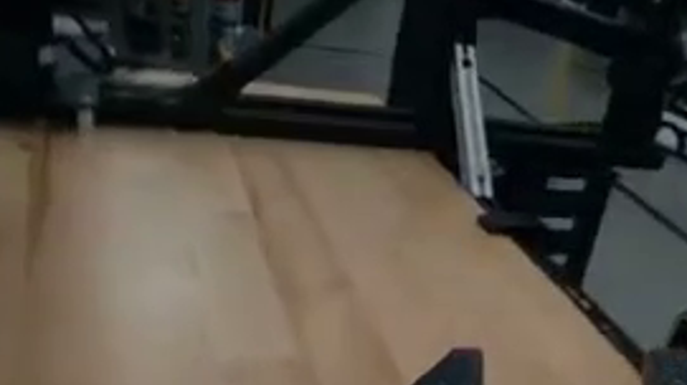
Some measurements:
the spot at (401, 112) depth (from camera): 83.5 cm.
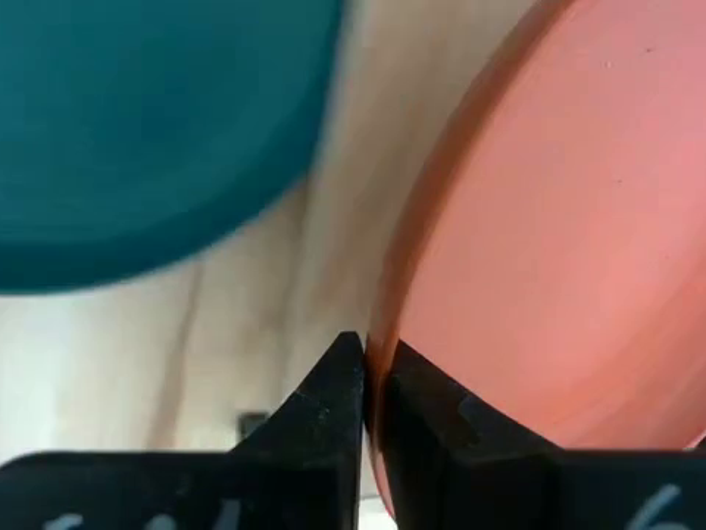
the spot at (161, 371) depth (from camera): 18.9 cm.
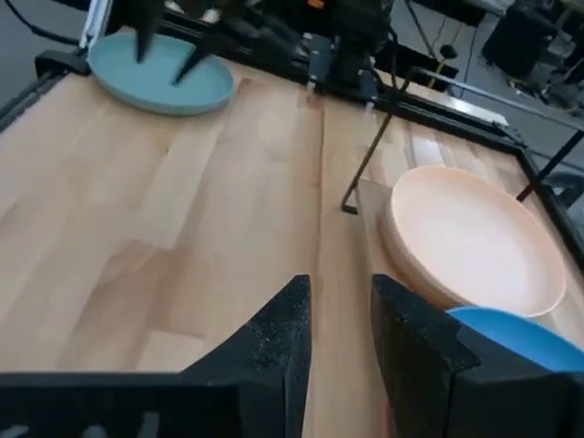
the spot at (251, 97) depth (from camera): 58.3 cm.
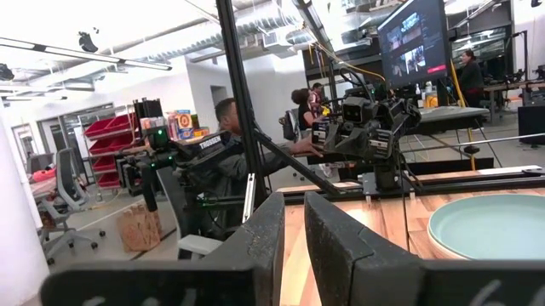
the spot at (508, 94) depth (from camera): 470.6 cm.
